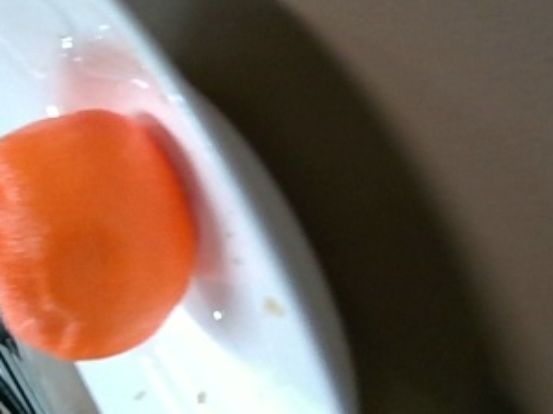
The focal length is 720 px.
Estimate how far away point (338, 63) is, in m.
0.135
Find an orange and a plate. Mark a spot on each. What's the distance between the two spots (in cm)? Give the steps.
Orange: pixel (83, 236), depth ≈ 18.4 cm
Plate: pixel (34, 10), depth ≈ 19.2 cm
Gap across the image ≈ 6.3 cm
Depth gap = 19.2 - 18.4 = 0.8 cm
Total distance = √(gap across the image² + depth gap²) = √(6.3² + 0.8²) = 6.4 cm
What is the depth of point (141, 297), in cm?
19.8
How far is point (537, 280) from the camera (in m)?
0.116
